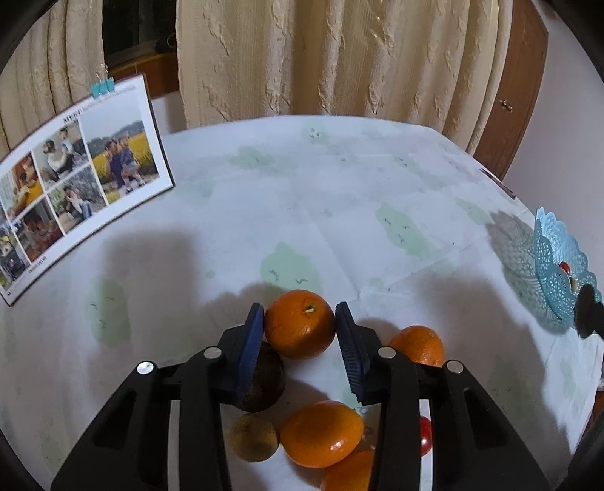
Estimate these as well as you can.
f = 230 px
**For a two-finger grasp, how wide is the round orange (millimeters)?**
37

**How far away from the viewer does the dark brown fruit at (264,385) sit (millimeters)?**
101

**Estimate the real-world distance between the dark brown fruit at (264,385) and the round orange at (299,326). (in millimeters)**
36

**Compute the depth of the small tan fruit at (253,436) in camera coordinates. (in millimeters)**
84

